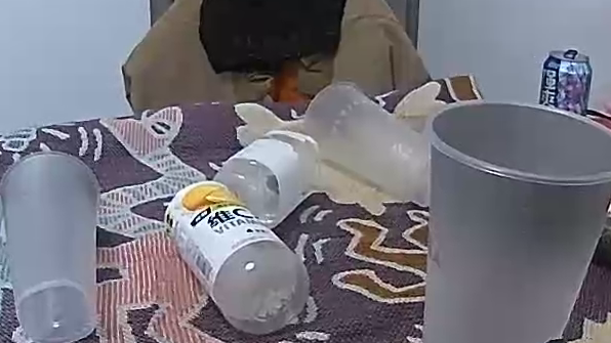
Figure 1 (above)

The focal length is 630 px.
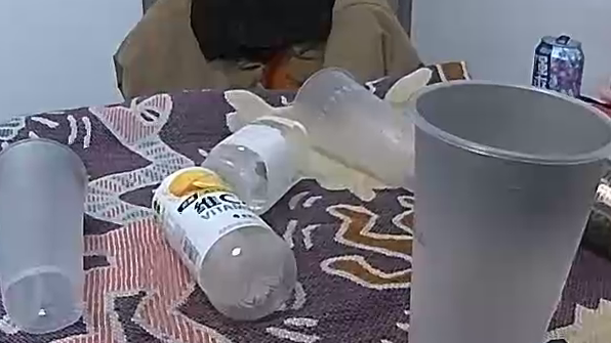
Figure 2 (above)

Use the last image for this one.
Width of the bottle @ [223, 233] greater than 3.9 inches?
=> Nope.
